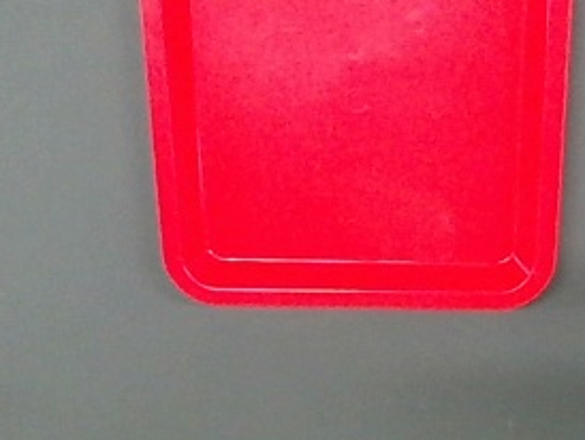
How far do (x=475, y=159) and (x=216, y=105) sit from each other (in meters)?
0.176

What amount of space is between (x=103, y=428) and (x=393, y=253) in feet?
0.870

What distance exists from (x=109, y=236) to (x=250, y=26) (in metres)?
0.179

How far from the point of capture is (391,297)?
0.559 m

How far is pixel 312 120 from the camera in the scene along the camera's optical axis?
0.557 m

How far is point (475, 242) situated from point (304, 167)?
127 mm

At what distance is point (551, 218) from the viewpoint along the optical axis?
1.730 feet

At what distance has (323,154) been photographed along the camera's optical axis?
1.842 ft

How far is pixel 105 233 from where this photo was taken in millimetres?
602

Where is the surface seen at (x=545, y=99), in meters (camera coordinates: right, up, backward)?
(0.158, 0.075, -0.509)

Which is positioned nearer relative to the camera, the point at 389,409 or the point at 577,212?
the point at 577,212

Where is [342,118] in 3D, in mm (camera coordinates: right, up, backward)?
(34, 67, -554)

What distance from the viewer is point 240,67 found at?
21.91 inches

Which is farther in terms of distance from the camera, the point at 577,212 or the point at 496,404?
the point at 496,404

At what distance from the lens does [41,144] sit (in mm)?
594

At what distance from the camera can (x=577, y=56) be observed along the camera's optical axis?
52.0cm

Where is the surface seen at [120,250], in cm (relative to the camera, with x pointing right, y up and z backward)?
(-12.2, -2.3, -60.4)

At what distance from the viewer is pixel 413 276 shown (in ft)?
1.854

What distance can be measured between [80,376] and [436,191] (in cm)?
30.3

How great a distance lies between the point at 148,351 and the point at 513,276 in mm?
272
